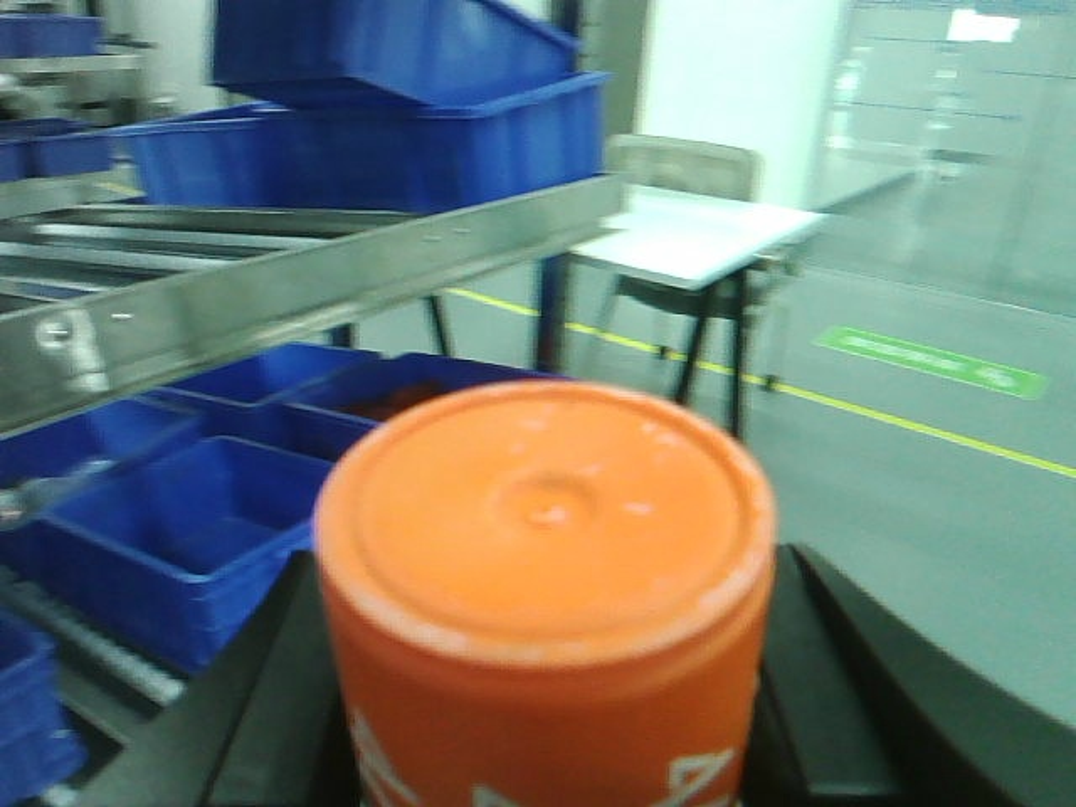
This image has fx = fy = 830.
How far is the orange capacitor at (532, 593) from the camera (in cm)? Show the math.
Real span ≈ 4.3 cm
Edges: (323, 593), (770, 593)
Apparent span = 770 − 323 = 447 px
Depth = focal length × real span / apparent span = 830 × 4.3 / 447 = 8.0 cm
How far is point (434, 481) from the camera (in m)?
0.088
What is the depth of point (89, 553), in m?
1.192
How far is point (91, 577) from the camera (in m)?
1.212
